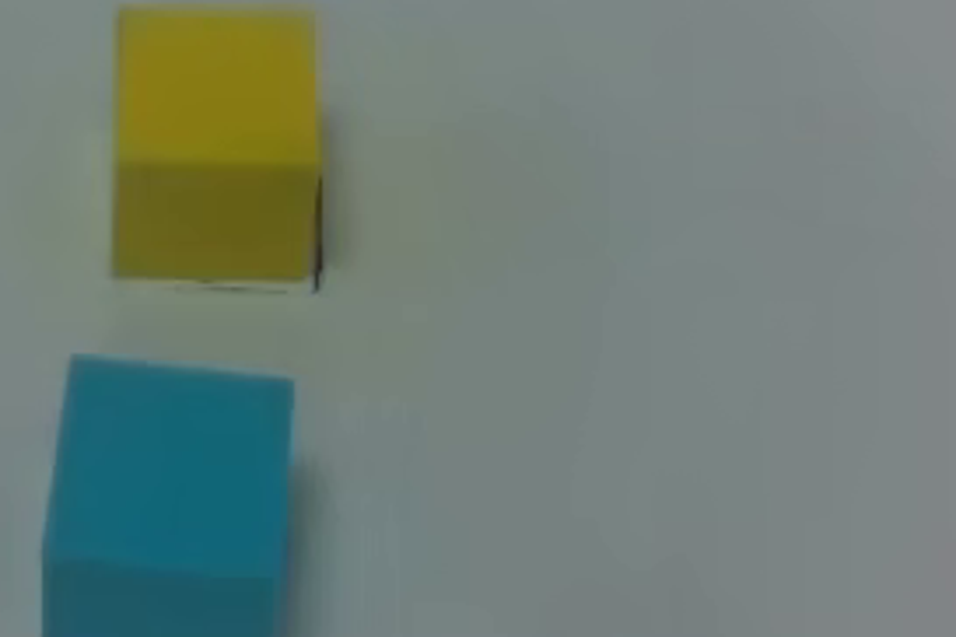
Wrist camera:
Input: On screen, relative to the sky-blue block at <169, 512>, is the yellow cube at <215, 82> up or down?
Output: Up
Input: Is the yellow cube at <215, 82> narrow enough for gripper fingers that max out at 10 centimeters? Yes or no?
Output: Yes
